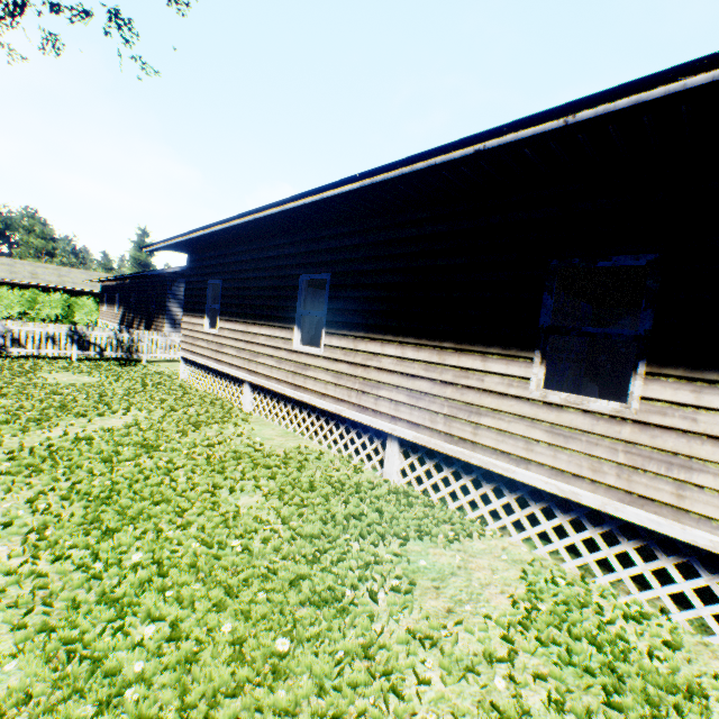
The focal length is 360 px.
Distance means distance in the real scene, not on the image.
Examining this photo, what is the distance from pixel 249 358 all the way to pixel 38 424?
423cm

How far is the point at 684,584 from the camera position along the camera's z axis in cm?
333

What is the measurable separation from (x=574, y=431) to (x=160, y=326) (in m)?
21.8

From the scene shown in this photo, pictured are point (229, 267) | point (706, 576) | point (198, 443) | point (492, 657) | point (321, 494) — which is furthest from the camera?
point (229, 267)

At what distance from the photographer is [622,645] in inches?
120

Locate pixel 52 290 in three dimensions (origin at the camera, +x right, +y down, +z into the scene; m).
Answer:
(-29.27, -6.58, 34.25)

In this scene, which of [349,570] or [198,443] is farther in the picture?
[198,443]

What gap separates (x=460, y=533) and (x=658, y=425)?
2480 millimetres

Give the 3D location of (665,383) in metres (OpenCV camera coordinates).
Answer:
(2.89, 0.23, 3.40)

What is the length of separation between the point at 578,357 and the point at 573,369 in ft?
1.60

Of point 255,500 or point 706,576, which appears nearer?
point 706,576

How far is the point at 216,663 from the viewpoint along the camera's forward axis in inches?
97.3

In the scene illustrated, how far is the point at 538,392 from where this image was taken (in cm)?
423

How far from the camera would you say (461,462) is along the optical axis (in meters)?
4.98

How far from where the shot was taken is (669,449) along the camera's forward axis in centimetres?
337

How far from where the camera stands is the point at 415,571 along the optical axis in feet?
12.2

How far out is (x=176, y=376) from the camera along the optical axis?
13.2 metres

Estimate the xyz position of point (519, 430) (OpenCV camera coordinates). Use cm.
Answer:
(194, 86, 435)

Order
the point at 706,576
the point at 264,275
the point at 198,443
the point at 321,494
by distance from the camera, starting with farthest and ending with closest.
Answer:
the point at 264,275 → the point at 198,443 → the point at 321,494 → the point at 706,576

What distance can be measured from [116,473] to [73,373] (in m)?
9.17

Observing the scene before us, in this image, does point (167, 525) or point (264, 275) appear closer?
point (167, 525)

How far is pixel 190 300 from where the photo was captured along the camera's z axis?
40.5ft

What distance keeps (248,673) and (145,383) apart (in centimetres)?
1097
